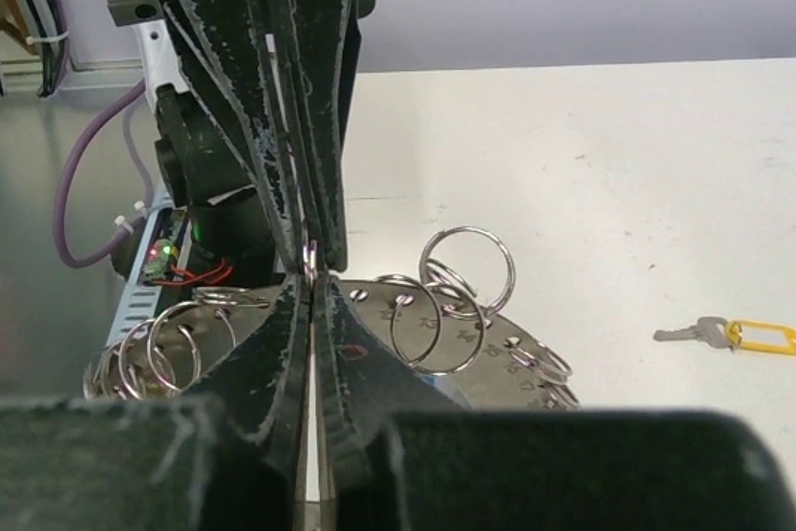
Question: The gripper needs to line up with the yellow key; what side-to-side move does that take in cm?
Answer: Maybe 31 cm right.

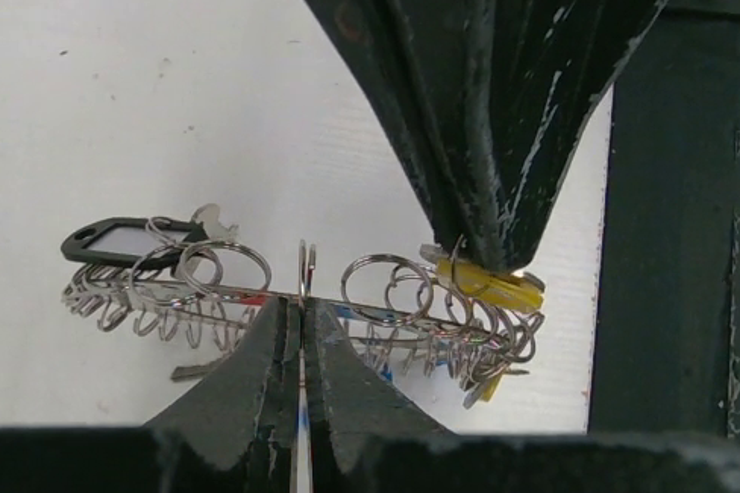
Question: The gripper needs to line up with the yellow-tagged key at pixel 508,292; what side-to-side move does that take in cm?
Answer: Maybe 4 cm right.

